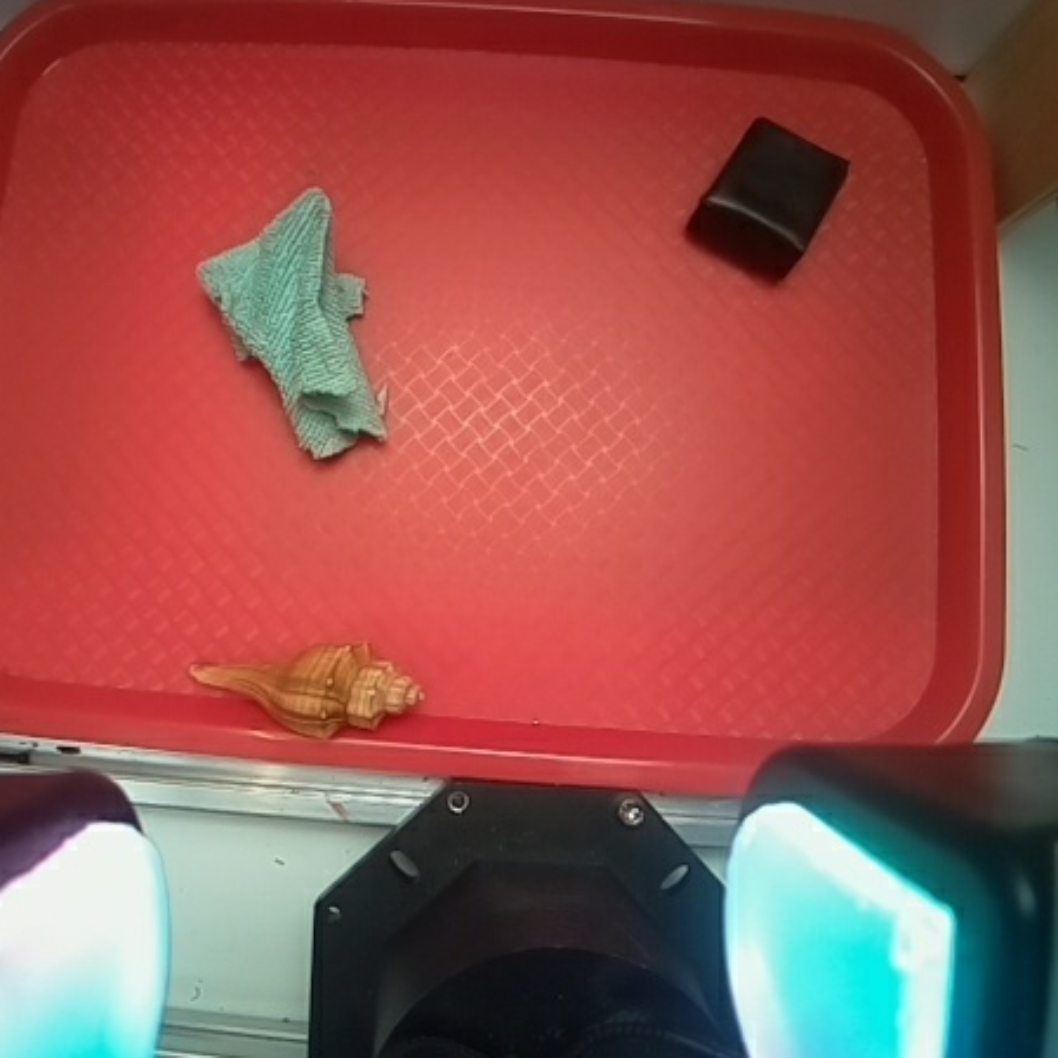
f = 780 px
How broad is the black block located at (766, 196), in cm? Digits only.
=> 4.2
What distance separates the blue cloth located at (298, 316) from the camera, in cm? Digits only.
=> 27.5
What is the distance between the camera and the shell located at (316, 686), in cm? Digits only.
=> 27.3
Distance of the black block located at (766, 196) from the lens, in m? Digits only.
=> 0.284
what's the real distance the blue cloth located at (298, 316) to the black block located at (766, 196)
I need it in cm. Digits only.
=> 18.1
